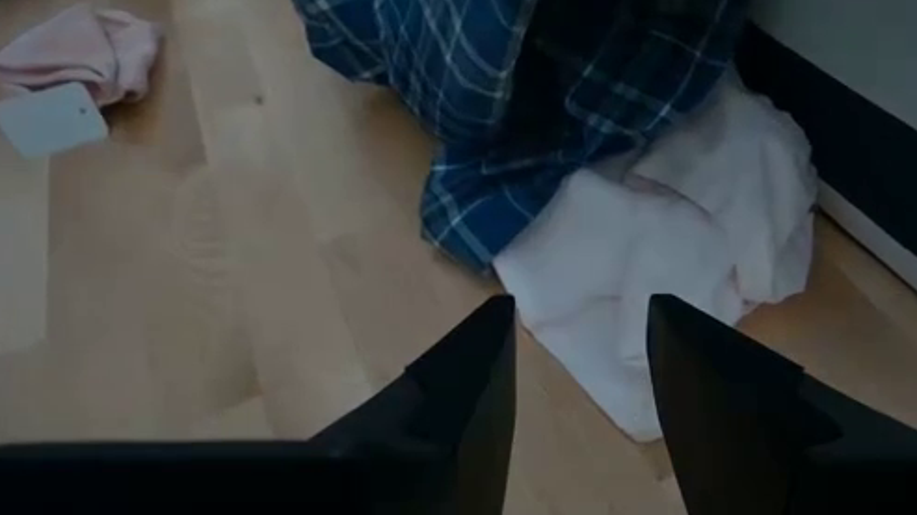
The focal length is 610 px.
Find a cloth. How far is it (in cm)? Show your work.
Location: (687, 227)
Endpoints: (560, 362), (794, 122)
Size in pixels = √((794 - 560)² + (362 - 122)²) = 335 px
True size ≈ 14.3 cm
Distance = focal length · true size / size in pixels = 610 · 14.3 / 335 = 26.0 cm
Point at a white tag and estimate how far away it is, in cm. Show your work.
Location: (49, 119)
Endpoints: (42, 92), (59, 151)
Size in pixels = √((59 - 42)² + (151 - 92)²) = 61 px
True size ≈ 3.5 cm
Distance = focal length · true size / size in pixels = 610 · 3.5 / 61 = 35.0 cm
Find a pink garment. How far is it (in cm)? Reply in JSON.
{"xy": [92, 47], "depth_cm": 38.3}
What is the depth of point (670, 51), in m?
0.245
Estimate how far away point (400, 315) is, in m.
0.278
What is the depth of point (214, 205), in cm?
32.6
